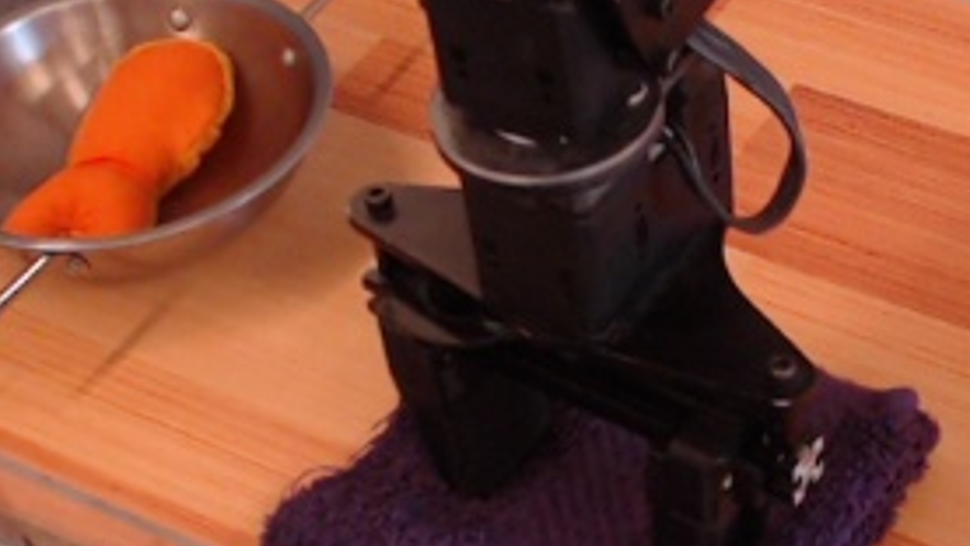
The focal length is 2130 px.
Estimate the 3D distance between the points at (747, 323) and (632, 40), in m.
0.067
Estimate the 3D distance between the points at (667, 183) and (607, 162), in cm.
3.1
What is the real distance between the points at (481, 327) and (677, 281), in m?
0.044
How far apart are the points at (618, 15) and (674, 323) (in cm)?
7.1
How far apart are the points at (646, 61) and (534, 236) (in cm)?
4.2
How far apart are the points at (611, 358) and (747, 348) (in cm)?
2.5
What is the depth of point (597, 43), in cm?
34.5
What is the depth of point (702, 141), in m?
0.390
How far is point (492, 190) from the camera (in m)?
0.370
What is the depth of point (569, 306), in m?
0.379
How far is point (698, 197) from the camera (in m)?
0.397
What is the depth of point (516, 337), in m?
0.390
